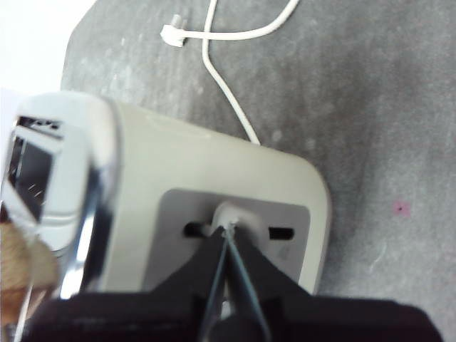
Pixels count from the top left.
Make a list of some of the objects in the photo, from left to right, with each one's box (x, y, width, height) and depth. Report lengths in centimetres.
1. bread slice: [0, 223, 58, 103], 17.5 cm
2. white cable: [160, 0, 140, 46], 44.6 cm

